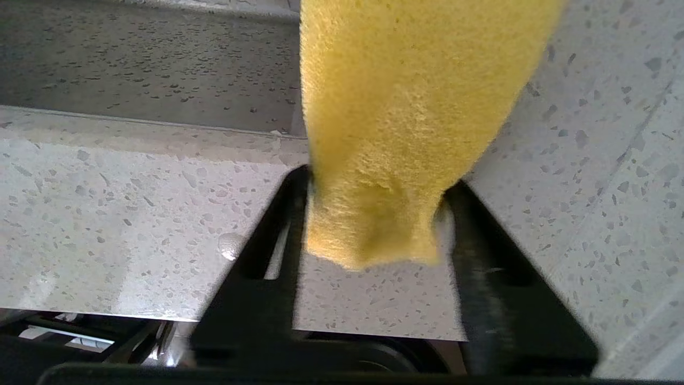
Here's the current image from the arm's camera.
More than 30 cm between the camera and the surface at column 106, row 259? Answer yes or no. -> no
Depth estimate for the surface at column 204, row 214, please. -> 13.9 cm
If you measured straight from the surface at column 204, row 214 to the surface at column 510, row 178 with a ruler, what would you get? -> 11.9 cm
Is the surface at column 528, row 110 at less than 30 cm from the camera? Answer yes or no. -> yes
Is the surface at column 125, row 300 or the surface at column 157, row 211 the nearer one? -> the surface at column 157, row 211
